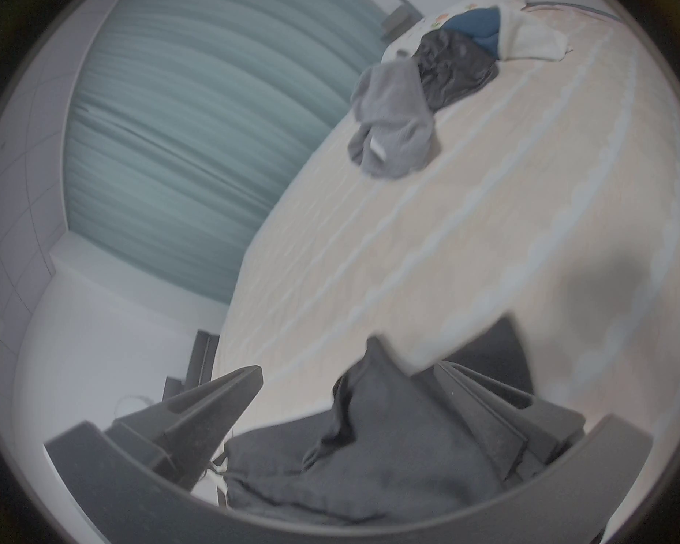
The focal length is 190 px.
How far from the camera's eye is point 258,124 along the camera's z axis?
3.371 ft

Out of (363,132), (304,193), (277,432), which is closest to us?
(277,432)

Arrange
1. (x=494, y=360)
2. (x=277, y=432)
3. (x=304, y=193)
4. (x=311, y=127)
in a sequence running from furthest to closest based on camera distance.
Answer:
(x=311, y=127)
(x=304, y=193)
(x=277, y=432)
(x=494, y=360)

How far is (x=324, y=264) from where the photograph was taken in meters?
0.308

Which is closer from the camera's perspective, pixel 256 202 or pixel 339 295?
pixel 339 295

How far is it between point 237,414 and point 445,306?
0.150m

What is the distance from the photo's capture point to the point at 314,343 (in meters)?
0.246

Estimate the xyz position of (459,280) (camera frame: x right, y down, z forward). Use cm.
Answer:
(9.3, 0.7, 13.3)

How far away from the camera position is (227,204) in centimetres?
139.3

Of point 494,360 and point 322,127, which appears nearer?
point 494,360

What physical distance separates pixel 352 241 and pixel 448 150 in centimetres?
17.7

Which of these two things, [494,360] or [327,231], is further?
[327,231]

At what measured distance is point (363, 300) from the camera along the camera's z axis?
0.681 feet

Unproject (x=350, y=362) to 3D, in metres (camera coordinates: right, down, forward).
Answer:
(0.010, 0.094, 0.185)

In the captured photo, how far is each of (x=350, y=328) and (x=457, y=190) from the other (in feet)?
0.603

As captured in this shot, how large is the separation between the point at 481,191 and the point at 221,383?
0.229 meters

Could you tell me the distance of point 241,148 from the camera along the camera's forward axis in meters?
1.117

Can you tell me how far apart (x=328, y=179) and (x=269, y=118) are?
1.029 meters

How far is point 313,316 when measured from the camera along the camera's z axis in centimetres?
27.1

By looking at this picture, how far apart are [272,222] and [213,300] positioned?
202.1cm

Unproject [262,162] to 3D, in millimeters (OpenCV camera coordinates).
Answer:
(-572, -801, 1218)

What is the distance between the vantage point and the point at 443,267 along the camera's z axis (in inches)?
5.82

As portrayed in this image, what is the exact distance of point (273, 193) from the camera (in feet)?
4.569
